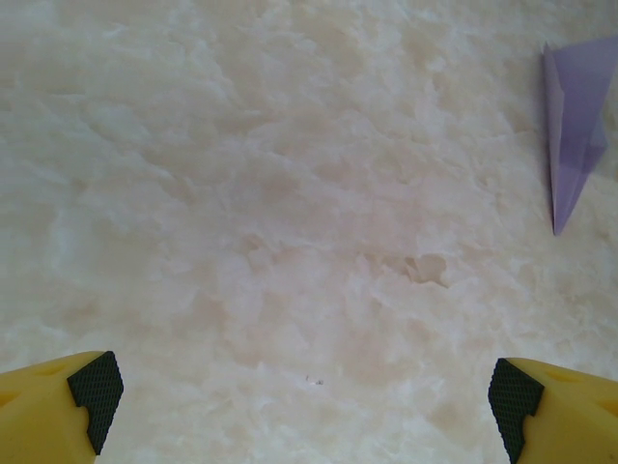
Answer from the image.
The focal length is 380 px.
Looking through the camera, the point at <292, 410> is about 261 millimeters away.
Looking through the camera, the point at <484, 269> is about 333 millimeters away.
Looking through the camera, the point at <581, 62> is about 389 millimeters away.
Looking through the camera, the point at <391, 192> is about 323 millimeters away.
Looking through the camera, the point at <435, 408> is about 292 millimeters away.
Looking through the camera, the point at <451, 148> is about 353 millimeters away.
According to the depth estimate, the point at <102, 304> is 242 millimeters from the camera.
